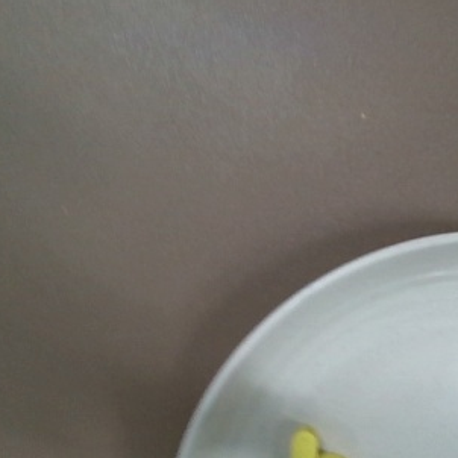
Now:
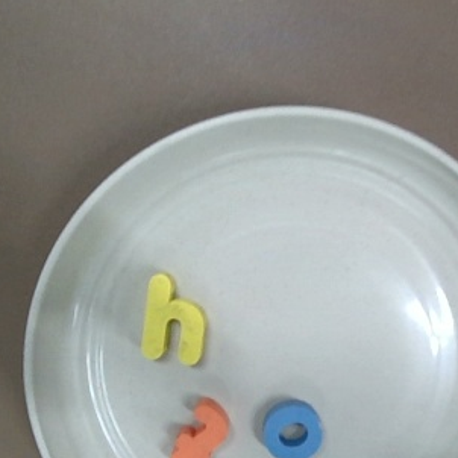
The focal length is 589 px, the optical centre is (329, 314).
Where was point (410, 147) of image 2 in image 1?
out of view
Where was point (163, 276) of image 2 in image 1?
[306, 433]
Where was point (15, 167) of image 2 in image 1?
[134, 327]
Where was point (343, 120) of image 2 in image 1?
out of view
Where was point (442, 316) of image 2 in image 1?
out of view
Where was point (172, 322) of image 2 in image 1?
out of view
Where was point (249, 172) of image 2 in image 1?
[395, 306]
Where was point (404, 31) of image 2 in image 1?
out of view
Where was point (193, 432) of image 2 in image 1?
out of view
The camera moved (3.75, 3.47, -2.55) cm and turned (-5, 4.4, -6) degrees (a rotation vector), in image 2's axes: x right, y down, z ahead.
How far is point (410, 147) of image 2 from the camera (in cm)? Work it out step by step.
Same point in image 1: out of view, so can't triangulate
Depth ≈ 21.2 cm
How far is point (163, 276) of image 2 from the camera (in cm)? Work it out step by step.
Same point in image 1: (306, 433)
Lens distortion: small
Without the rotation = (306, 433) rotated by (5, -4.4, 6) degrees = (252, 376)
Shift in y = 376 - 276 = 100 px
Pixels from centre = 376 - 314 = 62 px
Depth = (focal length · move down - pixels from centre · move ahead) / shift = (589 · 3.47 - 62 · (-2.55)) / 100 = (2043.83 - (-158.1)) / 100 = 2201.93 / 100 = 22.0 cm
